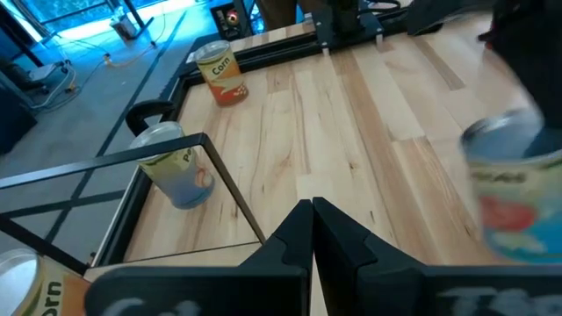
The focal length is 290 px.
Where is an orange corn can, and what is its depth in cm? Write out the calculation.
Location: (215, 60)
Edge pixels: (208, 43), (234, 104)
Size in pixels = √((234 − 208)² + (104 − 43)²) = 66 px
Real size ≈ 11.6 cm
Depth = focal length × real size / size in pixels = 290 × 11.6 / 66 = 51.0 cm
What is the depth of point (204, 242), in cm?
34.4
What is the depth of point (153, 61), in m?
3.071
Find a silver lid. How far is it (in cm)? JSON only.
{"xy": [507, 139], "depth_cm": 20.5}
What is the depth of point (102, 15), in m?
3.738
